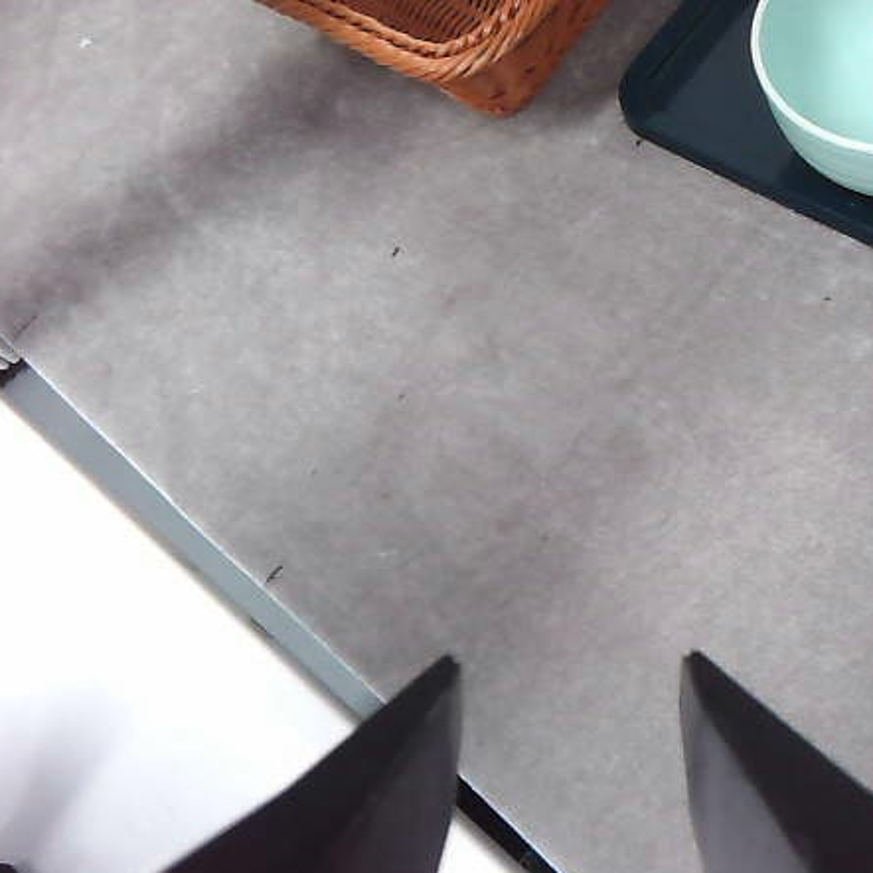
Query: The basket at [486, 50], relative to the gripper: left side or right side?
Result: left
Query: How much distance separates the camera from the basket in inches? A rough figure will do. Digits only.
Result: 14
Query: which way in the cam pic up or down so the jaws face the basket
Result: up
